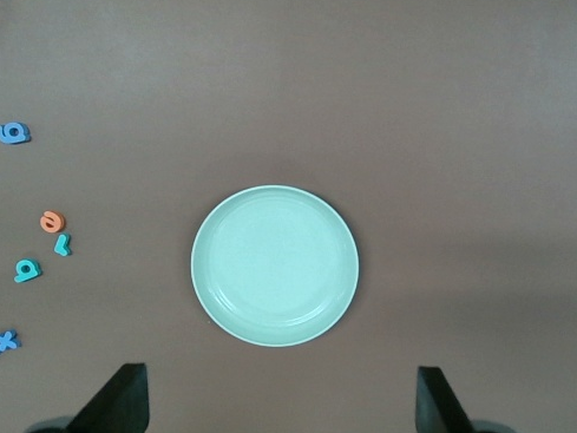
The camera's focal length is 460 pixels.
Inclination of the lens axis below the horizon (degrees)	78°
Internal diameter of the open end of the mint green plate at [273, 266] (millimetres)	187 mm
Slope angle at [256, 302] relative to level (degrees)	5°
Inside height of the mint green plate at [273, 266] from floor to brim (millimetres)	18 mm
